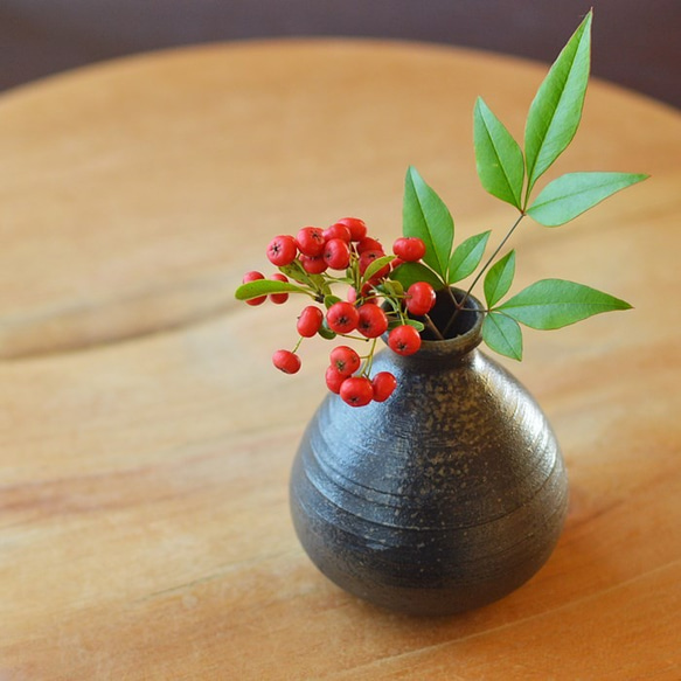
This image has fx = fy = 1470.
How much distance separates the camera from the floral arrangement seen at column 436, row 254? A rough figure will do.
I'd say 38 cm.
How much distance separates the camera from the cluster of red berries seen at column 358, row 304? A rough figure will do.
I'd say 38 cm.
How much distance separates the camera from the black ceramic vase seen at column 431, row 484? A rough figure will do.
I'd say 38 cm.
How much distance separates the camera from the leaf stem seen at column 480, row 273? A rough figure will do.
I'd say 39 cm.
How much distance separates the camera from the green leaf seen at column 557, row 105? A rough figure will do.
I'd say 37 cm.
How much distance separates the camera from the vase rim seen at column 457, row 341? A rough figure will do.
I'd say 37 cm.
